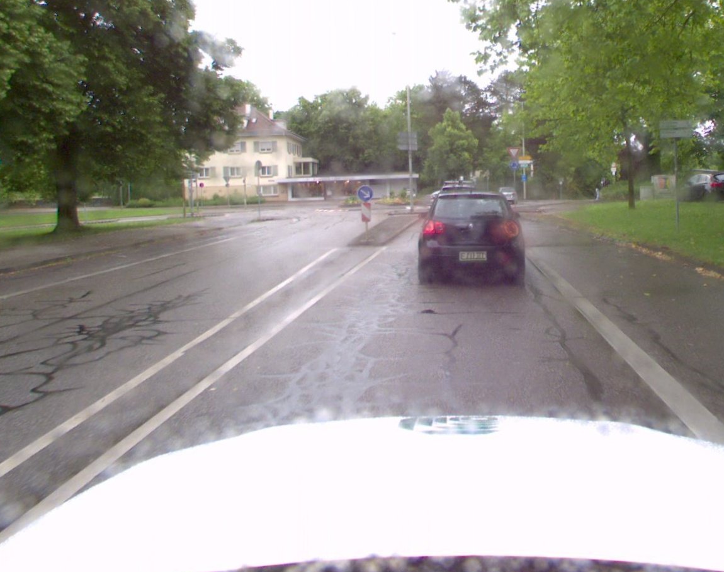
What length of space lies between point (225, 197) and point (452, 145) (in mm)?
29813

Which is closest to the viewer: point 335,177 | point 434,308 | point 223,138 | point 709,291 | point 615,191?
point 434,308

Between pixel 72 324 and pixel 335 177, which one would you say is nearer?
pixel 72 324

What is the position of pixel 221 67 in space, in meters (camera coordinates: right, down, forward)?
(-5.64, -8.91, 24.93)

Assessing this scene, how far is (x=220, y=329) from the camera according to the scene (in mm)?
7081

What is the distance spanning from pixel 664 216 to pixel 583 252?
300 inches

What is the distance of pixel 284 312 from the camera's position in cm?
777

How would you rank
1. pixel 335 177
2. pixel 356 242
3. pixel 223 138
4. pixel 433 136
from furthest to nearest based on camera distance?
pixel 335 177 → pixel 433 136 → pixel 223 138 → pixel 356 242

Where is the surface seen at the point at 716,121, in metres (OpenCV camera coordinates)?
(23.87, -10.66, 37.15)

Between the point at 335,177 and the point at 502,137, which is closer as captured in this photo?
the point at 502,137

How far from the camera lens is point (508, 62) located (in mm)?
12496

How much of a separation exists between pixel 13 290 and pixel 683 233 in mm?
14181

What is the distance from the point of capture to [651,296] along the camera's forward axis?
8.11 m

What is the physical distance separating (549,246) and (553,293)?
6.58m

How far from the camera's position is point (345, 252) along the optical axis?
47.7ft

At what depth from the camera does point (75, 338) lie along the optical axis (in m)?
7.30

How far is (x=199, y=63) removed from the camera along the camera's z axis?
25.7 meters

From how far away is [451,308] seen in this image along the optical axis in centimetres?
768

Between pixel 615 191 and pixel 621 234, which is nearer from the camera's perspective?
pixel 621 234

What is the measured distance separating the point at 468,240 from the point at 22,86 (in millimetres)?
15010

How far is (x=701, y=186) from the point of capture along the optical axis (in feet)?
82.5

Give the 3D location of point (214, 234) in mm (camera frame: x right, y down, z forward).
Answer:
(-5899, -2247, 26306)

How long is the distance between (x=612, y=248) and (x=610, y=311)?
7573mm
